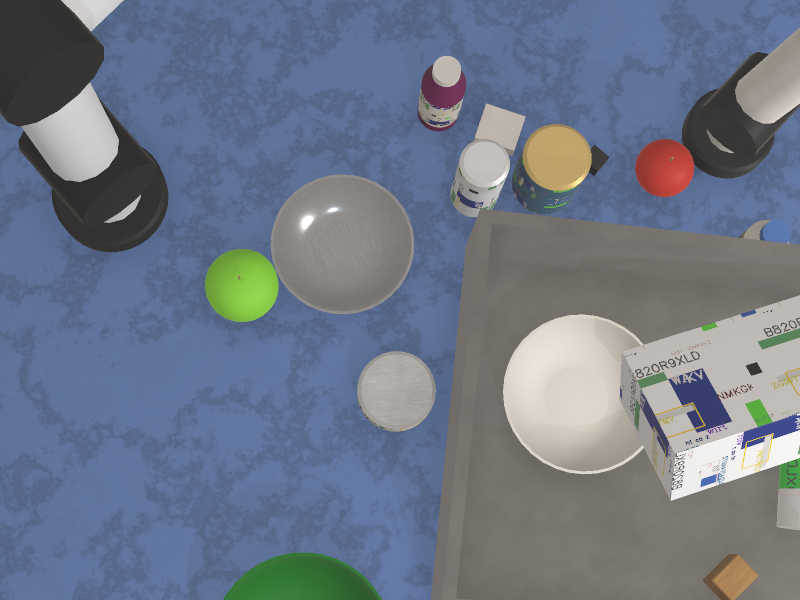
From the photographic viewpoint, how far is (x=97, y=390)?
1.575 metres

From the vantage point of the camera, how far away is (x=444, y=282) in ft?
5.293

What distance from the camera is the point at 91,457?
1561 millimetres

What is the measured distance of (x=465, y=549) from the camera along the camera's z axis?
1.556m

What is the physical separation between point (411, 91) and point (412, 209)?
5.50 inches

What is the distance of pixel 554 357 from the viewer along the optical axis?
1.591 metres

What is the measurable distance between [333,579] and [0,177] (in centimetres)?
58.2

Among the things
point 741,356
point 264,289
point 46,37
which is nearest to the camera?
point 46,37

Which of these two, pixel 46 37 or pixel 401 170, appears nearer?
pixel 46 37

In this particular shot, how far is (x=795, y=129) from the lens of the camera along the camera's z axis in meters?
1.664

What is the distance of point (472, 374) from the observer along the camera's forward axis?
142.3 cm

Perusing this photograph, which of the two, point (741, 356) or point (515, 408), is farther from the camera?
point (515, 408)

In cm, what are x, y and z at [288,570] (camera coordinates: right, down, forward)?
(-11.7, 28.5, 151.5)

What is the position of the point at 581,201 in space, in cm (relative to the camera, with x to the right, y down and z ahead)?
(20.7, -11.2, 163.8)

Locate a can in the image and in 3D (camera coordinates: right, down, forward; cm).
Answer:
[479, 177], at (8.3, -12.8, 149.9)

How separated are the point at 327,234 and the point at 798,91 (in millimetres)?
532

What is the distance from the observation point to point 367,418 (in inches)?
61.75

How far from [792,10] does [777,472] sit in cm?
54.3
